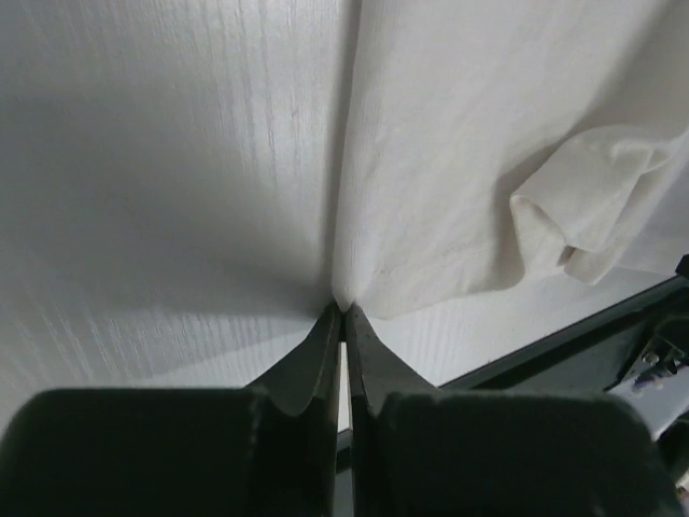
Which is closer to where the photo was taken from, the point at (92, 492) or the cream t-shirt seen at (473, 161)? point at (92, 492)
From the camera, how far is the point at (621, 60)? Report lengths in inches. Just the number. 5.6
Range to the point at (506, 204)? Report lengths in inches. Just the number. 6.1
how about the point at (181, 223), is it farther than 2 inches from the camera Yes
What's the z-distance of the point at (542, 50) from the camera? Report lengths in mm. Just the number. 121
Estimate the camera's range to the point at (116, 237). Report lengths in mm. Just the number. 96
